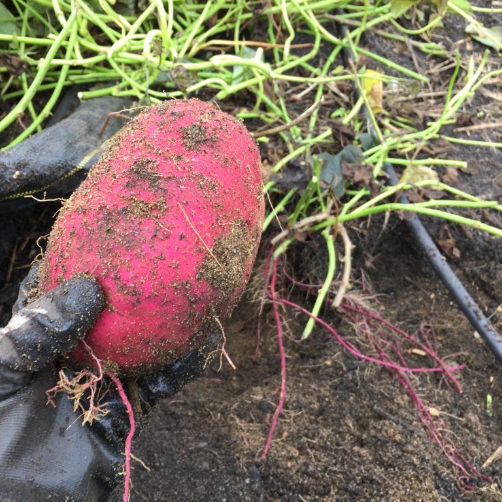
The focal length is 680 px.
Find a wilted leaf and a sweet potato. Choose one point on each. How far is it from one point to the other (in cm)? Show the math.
Wilted leaf: pixel (373, 89), depth ≈ 56.3 cm
Sweet potato: pixel (162, 232), depth ≈ 35.1 cm
Offset in the image plane ≈ 21.0 cm
Depth offset = 56.3 − 35.1 = 21.2 cm
Distance = √(offset in the image plane² + depth offset²) = √(21.0² + 21.2²) = 29.8 cm
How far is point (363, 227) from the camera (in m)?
0.535
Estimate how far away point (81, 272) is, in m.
0.353
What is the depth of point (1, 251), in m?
0.478
